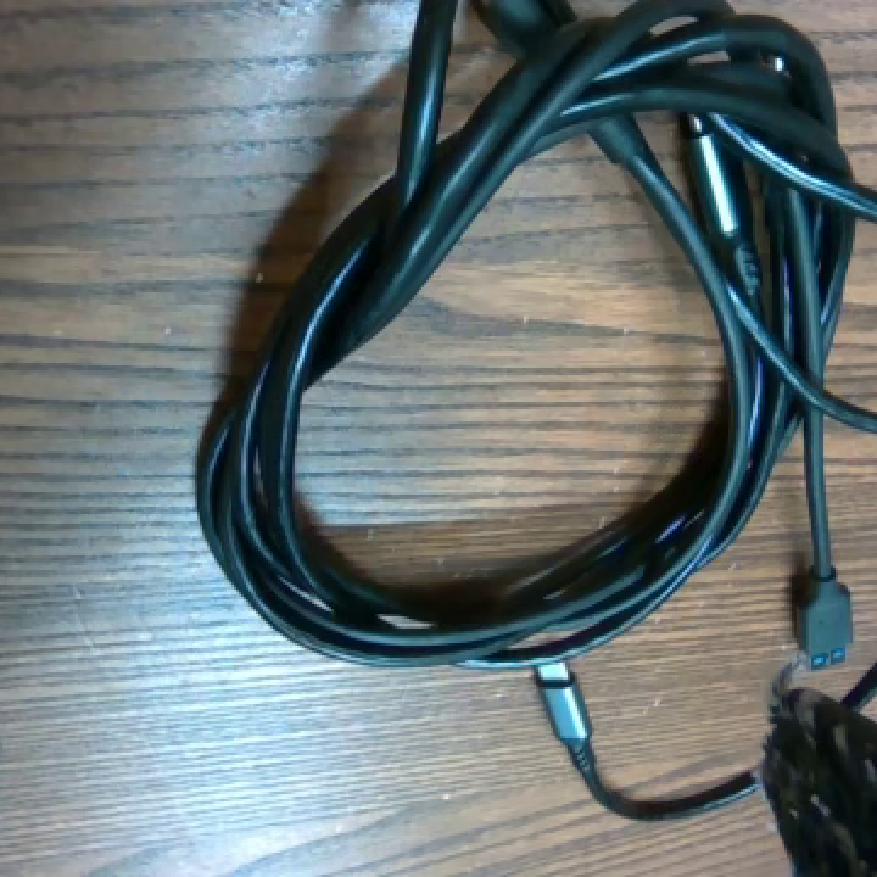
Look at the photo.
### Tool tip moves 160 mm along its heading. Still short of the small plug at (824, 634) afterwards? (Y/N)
N

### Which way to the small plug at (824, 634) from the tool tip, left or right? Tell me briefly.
Hmm, right.

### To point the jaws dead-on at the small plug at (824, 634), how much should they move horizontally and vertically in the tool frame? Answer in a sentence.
The gripper should go 125 mm right and 78 mm down.

